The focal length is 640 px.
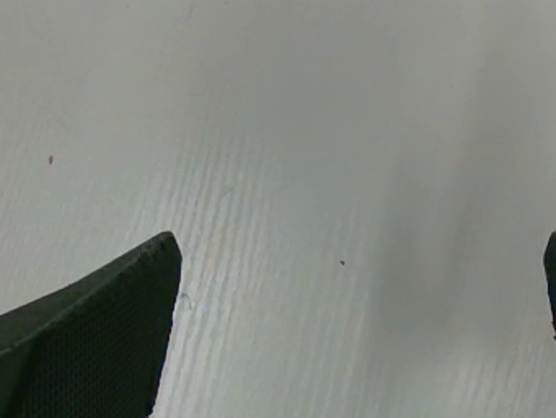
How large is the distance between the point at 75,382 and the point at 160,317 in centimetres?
3.8

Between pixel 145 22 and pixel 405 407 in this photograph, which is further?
pixel 145 22

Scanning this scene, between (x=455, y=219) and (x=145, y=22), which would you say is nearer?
(x=455, y=219)

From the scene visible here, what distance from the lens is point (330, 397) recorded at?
0.26m

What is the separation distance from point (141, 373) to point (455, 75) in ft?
0.60

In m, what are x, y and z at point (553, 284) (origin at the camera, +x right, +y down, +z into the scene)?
(0.061, 0.017, 0.136)

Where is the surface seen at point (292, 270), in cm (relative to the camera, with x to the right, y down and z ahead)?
(0.7, 2.5, 26.4)

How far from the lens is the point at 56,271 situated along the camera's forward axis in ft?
0.93

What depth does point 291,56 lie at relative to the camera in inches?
10.63

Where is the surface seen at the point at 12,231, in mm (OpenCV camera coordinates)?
(-112, 9, 289)

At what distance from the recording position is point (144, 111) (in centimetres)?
28.1

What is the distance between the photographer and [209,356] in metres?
0.27

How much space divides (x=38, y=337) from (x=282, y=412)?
18.3cm

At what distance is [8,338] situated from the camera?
0.09 m

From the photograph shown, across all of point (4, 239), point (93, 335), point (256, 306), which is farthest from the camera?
point (4, 239)

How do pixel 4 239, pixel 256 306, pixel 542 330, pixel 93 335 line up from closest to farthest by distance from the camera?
pixel 93 335 < pixel 542 330 < pixel 256 306 < pixel 4 239

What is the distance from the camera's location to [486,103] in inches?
9.94

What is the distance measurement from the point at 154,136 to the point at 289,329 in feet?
0.33

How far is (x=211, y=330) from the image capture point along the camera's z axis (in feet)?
0.89

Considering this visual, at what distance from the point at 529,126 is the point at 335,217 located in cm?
8.8

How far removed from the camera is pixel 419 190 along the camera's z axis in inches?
10.08

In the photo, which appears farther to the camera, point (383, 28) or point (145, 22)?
point (145, 22)

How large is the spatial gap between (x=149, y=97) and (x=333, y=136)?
0.268ft
